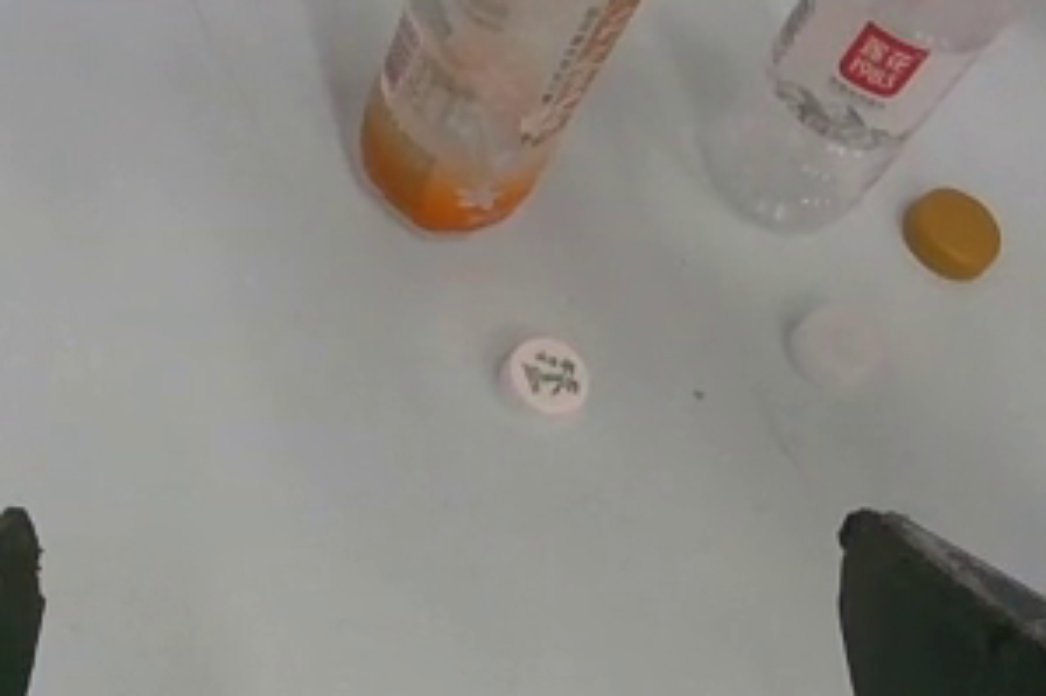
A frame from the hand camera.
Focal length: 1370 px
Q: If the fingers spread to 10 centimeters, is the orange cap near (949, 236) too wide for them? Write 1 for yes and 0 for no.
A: 0
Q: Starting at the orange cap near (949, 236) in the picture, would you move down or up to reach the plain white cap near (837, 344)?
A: down
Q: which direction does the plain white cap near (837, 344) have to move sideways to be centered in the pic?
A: left
